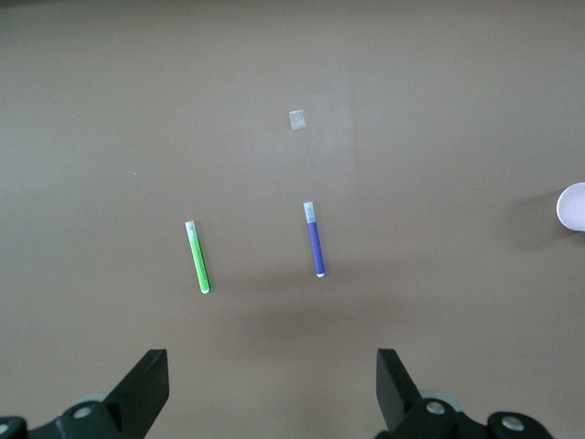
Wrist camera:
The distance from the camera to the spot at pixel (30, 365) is twenty-seven inches.
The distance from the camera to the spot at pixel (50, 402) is twenty-seven inches.
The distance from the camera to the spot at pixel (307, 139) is twenty-four inches.
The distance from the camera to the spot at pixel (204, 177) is twenty-four inches.
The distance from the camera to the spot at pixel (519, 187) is twenty-three inches.
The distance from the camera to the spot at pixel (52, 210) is twenty-five inches.
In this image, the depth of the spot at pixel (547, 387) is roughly twenty-four inches.
